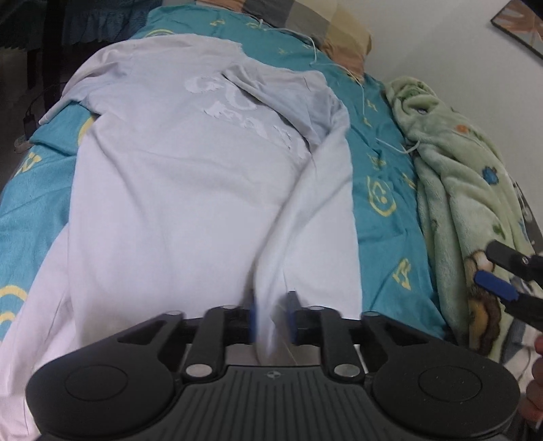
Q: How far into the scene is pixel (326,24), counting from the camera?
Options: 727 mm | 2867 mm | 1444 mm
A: 727 mm
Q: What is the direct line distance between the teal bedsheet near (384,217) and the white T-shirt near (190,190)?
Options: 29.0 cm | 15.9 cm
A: 29.0 cm
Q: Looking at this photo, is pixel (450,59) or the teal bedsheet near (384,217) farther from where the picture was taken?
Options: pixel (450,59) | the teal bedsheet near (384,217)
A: pixel (450,59)
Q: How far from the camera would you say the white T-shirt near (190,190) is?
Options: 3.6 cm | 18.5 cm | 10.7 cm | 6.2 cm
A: 18.5 cm
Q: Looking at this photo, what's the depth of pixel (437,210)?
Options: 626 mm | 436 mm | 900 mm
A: 436 mm
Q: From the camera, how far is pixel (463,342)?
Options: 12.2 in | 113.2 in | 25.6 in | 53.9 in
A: 12.2 in
